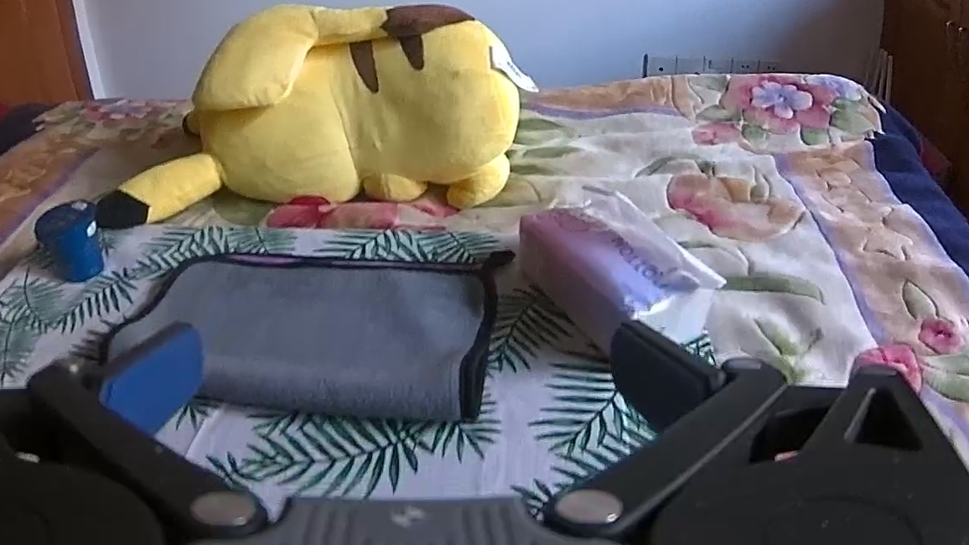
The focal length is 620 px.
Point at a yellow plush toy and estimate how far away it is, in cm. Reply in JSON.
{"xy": [395, 101], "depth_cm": 66.5}
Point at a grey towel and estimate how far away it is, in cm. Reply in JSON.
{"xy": [315, 336], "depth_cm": 45.5}
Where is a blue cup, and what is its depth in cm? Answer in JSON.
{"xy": [64, 230], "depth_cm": 52.9}
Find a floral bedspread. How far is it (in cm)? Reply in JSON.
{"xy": [753, 170], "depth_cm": 67.6}
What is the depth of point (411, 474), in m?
0.347
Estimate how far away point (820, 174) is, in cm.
65.5
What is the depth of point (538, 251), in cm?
49.1
